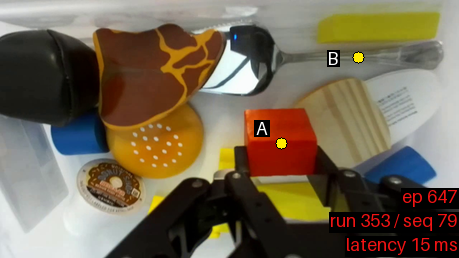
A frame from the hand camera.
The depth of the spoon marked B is 19 centimetres.
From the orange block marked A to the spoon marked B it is 9 centimetres.
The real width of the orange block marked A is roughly 4 centimetres.
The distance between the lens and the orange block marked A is 15 centimetres.
